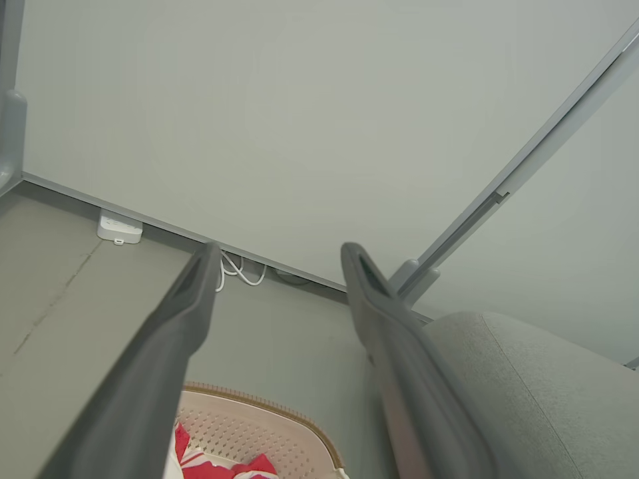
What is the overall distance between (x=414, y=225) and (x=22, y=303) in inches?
32.29

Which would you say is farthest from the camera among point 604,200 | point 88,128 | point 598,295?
point 598,295

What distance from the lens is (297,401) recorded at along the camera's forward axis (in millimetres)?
663

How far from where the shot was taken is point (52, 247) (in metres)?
0.611

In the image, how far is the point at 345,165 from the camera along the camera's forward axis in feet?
2.309

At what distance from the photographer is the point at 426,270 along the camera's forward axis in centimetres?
93.1

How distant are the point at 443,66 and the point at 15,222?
903 millimetres

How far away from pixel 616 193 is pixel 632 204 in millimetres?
73

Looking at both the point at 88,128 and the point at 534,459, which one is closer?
the point at 534,459

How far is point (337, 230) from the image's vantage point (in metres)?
0.807

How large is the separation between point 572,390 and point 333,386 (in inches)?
17.02

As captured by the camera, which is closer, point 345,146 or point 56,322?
point 56,322

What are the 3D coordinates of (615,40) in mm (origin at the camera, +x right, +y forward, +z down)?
(564, 616, -379)

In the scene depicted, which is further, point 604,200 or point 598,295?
point 598,295

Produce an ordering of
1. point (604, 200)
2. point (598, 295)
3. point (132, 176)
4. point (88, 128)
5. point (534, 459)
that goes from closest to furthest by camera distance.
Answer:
point (534, 459) < point (88, 128) < point (132, 176) < point (604, 200) < point (598, 295)

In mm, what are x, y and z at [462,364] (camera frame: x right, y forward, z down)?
(238, 563, 208)

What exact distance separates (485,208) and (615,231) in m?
0.402

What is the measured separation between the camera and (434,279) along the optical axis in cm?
94.7

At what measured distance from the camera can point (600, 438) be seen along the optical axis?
0.442 metres

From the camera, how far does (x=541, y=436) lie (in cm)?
44.2

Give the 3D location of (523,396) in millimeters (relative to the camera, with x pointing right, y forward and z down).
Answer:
(292, 486, 225)

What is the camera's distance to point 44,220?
642mm

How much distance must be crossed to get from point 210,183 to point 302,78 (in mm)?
289
